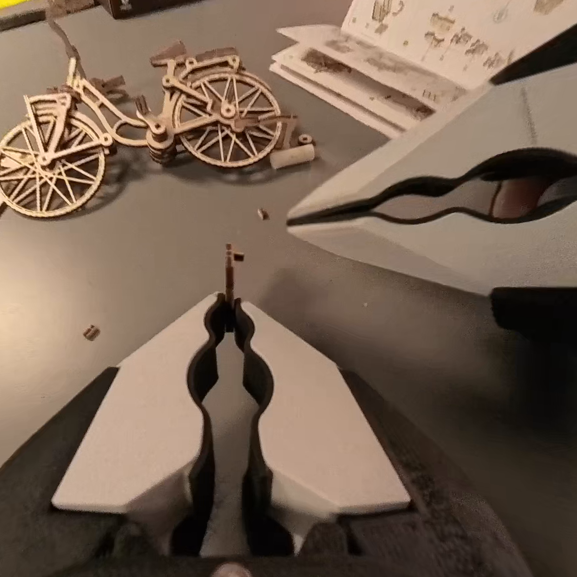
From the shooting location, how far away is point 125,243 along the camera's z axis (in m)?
0.199

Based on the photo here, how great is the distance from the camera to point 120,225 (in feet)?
0.677

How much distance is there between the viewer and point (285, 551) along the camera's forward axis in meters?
0.126

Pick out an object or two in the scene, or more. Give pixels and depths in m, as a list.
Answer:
- open instruction booklet [460,8]: 0.317 m
- wooden bicycle model [129,122]: 0.226 m

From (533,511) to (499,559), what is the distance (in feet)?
0.398

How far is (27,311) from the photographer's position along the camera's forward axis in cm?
16.6

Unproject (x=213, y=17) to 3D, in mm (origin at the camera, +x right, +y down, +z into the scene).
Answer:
(-73, -237, 356)

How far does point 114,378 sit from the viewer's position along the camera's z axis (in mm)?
84

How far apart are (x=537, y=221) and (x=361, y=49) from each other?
24.8 centimetres

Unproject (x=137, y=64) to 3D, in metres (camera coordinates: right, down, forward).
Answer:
(-0.124, -0.174, 0.302)

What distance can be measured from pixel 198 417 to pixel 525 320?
13.3cm

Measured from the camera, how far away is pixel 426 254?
4.72 inches

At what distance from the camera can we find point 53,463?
6.0cm

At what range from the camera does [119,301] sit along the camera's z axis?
0.177 m
